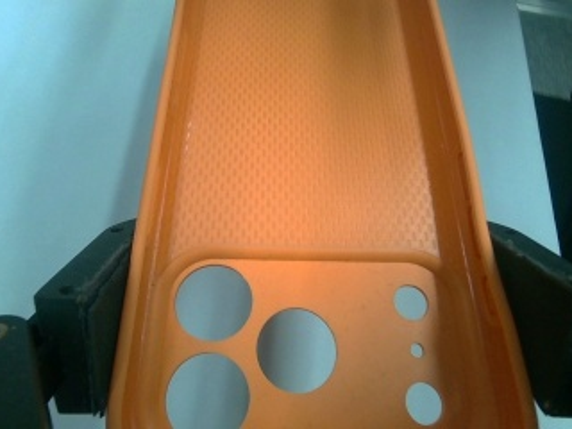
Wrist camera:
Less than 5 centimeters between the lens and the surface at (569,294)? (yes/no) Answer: No
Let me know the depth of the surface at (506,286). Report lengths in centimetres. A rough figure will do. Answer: About 8 centimeters
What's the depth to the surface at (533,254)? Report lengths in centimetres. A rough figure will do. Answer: About 7 centimeters
